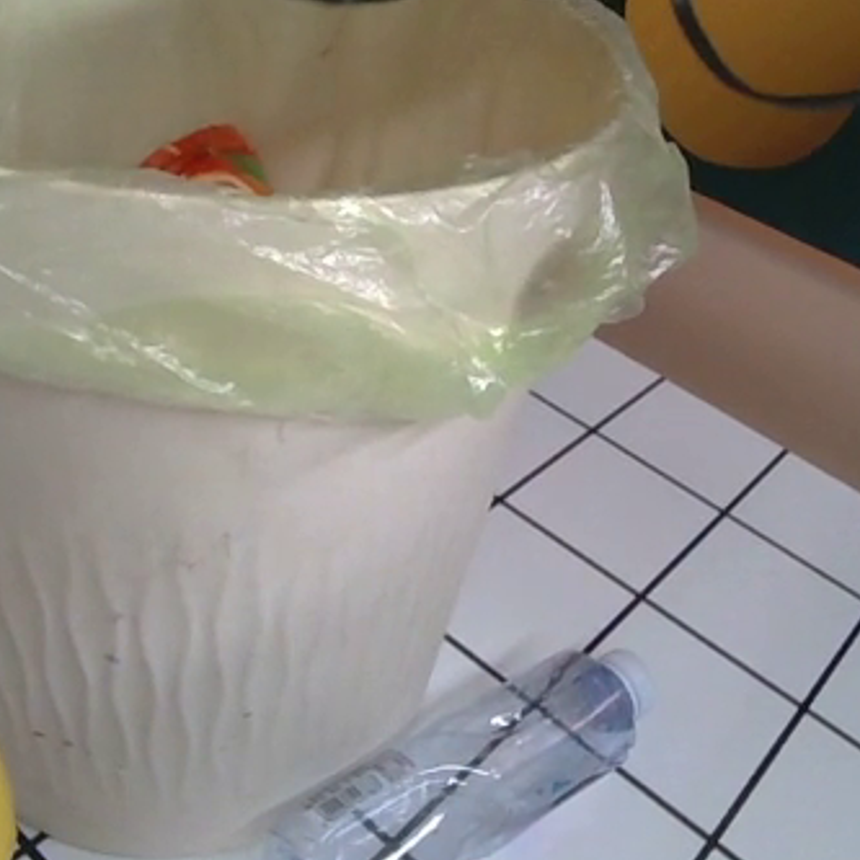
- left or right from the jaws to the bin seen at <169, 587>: left
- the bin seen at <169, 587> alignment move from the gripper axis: left by 94 millimeters; down by 100 millimeters
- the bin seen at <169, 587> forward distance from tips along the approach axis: 164 millimeters
